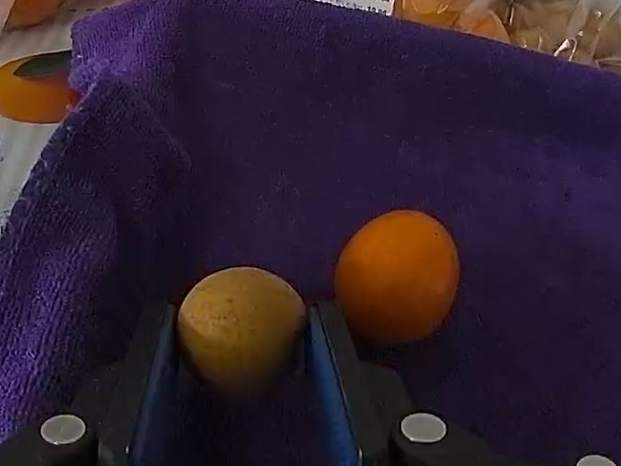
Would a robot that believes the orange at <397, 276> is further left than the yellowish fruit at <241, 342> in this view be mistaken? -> yes
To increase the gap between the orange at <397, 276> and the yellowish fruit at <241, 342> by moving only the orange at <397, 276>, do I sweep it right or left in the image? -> right
